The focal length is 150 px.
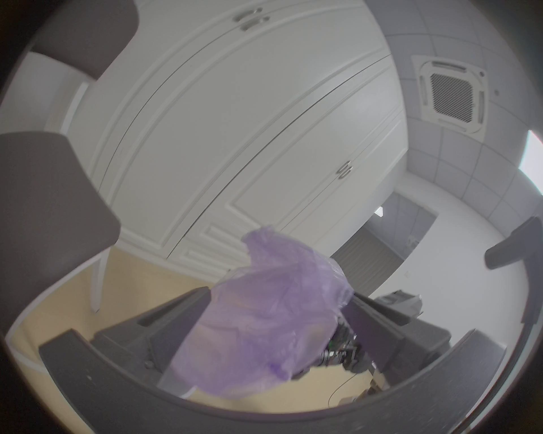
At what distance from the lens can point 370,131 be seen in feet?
2.146

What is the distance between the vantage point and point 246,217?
0.667 metres

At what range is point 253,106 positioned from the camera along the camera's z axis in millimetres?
418

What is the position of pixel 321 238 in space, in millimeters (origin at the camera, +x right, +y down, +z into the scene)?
(355, 150, 1010)

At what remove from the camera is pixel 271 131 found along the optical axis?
0.490 meters

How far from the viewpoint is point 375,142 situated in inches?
28.06

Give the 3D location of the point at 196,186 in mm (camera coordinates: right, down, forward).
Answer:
(-275, -115, 496)

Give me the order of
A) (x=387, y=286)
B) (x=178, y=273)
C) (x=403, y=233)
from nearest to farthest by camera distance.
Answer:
(x=178, y=273)
(x=387, y=286)
(x=403, y=233)

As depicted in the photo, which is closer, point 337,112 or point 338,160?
point 337,112

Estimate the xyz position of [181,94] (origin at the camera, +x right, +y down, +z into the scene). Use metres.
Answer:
(-0.269, -0.369, 0.312)

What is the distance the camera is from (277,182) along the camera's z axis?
62.8 cm

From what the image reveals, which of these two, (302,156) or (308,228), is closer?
(302,156)

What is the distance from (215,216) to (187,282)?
1.441 feet

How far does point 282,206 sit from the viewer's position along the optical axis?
2.340 ft

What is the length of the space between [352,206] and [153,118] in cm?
115.3

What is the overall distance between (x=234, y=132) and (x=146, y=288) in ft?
2.411

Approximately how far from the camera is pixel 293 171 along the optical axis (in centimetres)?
62.3

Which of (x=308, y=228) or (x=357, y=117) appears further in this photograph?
(x=308, y=228)

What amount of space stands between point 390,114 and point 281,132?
790mm

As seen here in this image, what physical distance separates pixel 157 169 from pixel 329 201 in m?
0.845

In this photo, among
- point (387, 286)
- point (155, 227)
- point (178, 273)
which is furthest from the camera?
point (387, 286)

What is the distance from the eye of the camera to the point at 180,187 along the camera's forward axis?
473mm

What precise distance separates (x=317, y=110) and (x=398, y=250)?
18.966 feet
